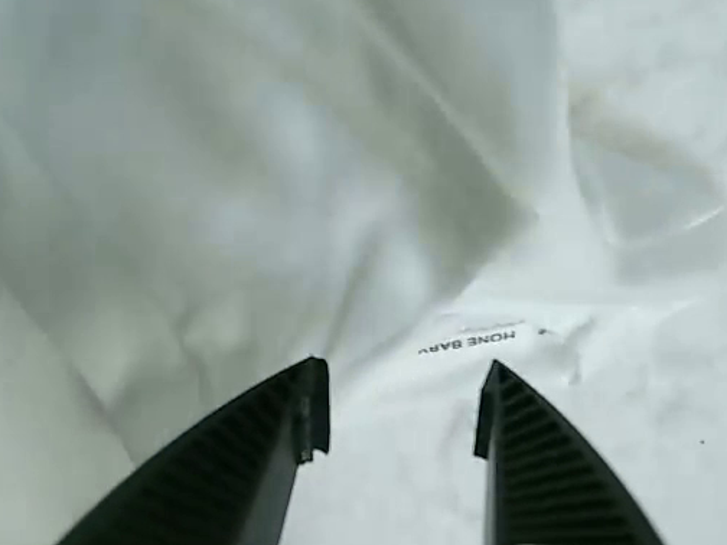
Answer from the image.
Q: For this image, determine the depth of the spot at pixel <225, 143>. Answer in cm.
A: about 17.0 cm
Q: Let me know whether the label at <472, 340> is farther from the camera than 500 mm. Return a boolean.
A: false
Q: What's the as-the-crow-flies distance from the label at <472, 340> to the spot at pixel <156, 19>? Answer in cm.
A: about 12.0 cm
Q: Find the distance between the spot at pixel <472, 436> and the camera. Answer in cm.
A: about 20.8 cm
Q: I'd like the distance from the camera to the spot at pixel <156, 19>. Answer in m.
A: about 0.158 m
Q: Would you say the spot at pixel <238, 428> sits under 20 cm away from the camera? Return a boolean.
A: true
